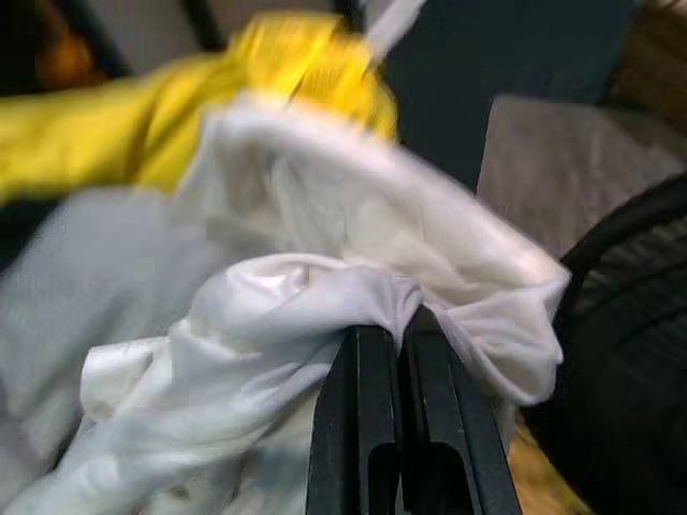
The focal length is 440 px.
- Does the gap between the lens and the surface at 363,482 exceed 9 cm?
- No.
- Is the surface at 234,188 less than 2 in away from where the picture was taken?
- No.
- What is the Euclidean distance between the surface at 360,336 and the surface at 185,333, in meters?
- About 0.047 m.
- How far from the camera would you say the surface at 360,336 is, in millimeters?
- About 86 mm.
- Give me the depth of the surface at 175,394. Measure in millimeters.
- About 105 mm.
